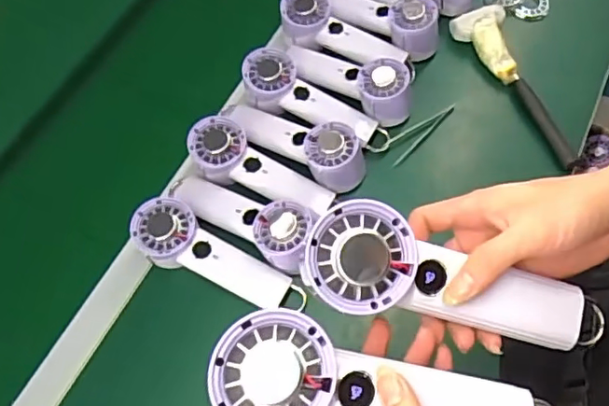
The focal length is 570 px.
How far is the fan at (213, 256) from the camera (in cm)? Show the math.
Opposite edges: (146, 201), (302, 310)
Real span ~ 20.4 cm
Apparent span = sqrt((302 - 146)**2 + (310 - 201)**2) = 190 px
Depth = focal length * real span / apparent span = 570 * 20.4 / 190 = 61.2 cm
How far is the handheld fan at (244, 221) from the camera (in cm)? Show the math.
Opposite edges: (175, 183), (303, 255)
Real span ~ 16.4 cm
Apparent span = sqrt((303 - 175)**2 + (255 - 183)**2) = 147 px
Depth = focal length * real span / apparent span = 570 * 16.4 / 147 = 63.6 cm
